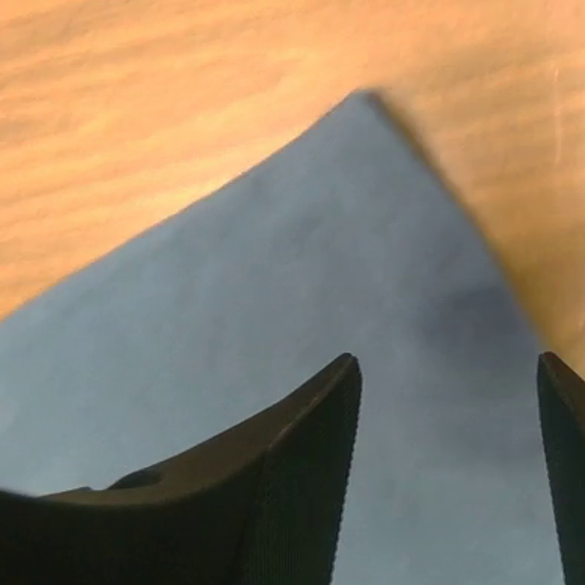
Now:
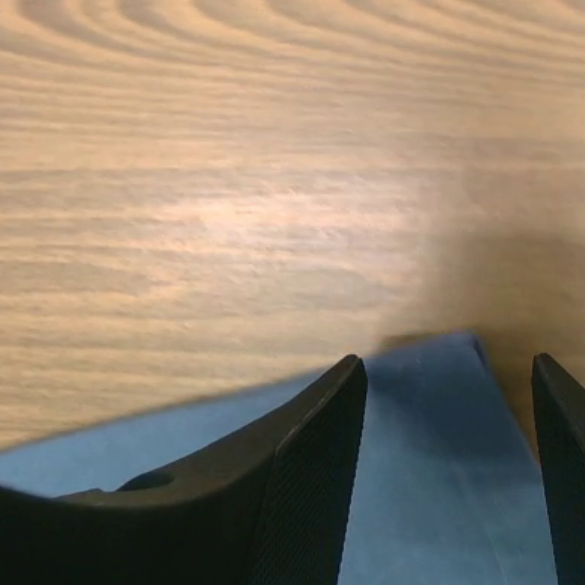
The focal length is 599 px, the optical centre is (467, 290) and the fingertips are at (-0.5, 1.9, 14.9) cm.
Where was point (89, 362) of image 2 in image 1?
[47, 208]
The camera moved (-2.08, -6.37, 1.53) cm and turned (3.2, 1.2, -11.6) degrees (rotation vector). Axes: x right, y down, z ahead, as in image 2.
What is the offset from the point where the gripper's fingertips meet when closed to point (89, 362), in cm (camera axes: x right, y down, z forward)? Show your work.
Match in image 1: (47, 208)
Lens distortion: small
Without the rotation = (47, 208) rotated by (-3.2, -1.2, 11.6) degrees = (54, 156)
Disparity in y = 156 - 362 = -206 px
Pixels from centre = 156 - 290 = -134 px
Depth = (focal length * move down - pixels from centre * move ahead) / disparity = (599 * (-6.37) - (-134) * 1.53) / (-206) = (-3815.63 - (-205.02)) / (-206) = -3610.61 / (-206) = 17.5 cm
Right of the camera ≈ -11.2 cm
Down from the camera ≈ 2.1 cm
Offset = (right, down, depth) - fingertips = (-11.2, 2.1, 17.5) - (-0.5, 1.9, 14.9) = (-10.7, 0.2, 2.6) cm
Between the fingers? no
